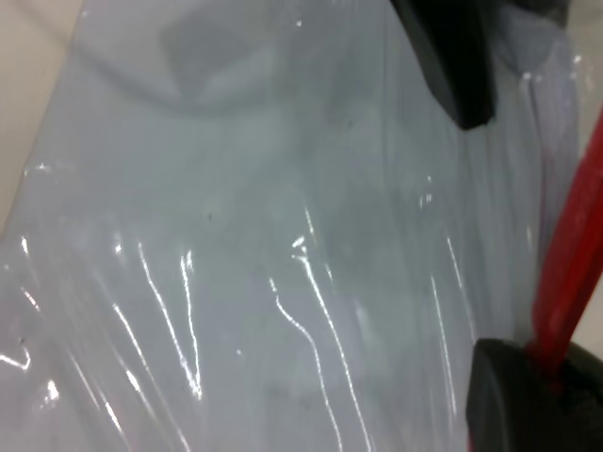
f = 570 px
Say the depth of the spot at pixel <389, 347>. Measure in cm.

23.4

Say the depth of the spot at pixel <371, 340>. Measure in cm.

23.5

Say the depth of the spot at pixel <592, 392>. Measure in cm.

10.3

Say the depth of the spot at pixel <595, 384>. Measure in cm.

10.5

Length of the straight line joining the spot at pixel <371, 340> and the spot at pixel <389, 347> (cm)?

0.8

